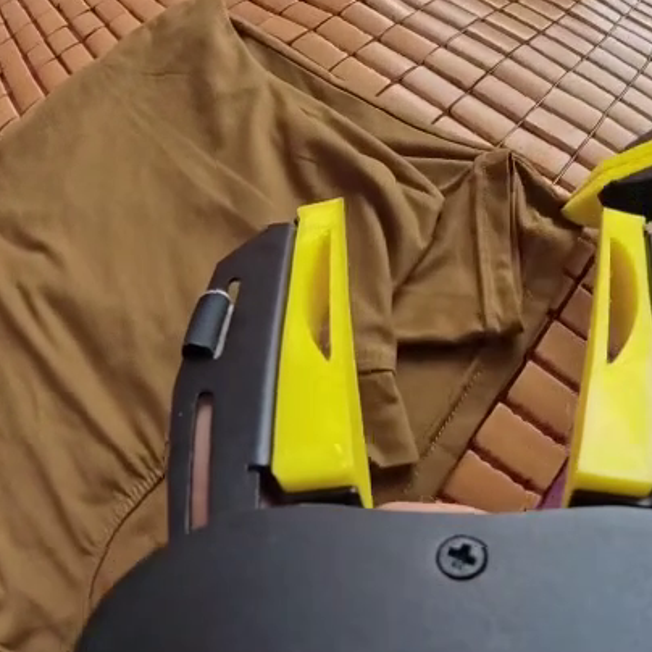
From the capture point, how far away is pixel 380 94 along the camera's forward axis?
250mm

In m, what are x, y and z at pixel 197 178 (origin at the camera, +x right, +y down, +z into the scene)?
(-0.073, -0.075, 0.241)

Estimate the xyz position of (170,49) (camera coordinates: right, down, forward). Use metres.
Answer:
(-0.116, -0.170, 0.265)

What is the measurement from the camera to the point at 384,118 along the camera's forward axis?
240 millimetres

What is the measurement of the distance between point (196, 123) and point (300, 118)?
65mm

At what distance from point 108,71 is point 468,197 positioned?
261mm

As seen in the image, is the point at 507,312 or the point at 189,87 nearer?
the point at 507,312

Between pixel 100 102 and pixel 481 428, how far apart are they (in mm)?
297

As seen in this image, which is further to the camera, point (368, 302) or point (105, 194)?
point (105, 194)

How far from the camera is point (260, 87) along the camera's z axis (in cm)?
24.7

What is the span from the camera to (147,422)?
0.205 m

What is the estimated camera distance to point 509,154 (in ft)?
0.680

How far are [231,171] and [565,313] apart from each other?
18.6cm

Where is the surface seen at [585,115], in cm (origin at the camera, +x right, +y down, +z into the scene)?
(15.9, -12.9, 23.0)

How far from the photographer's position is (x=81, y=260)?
23.4cm

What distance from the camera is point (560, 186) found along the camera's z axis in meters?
0.216

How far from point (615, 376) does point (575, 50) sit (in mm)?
304

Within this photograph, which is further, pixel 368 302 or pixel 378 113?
pixel 378 113

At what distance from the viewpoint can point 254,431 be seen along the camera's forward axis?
0.079 m

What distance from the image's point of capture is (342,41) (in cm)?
26.9

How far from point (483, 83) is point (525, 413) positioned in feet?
0.666
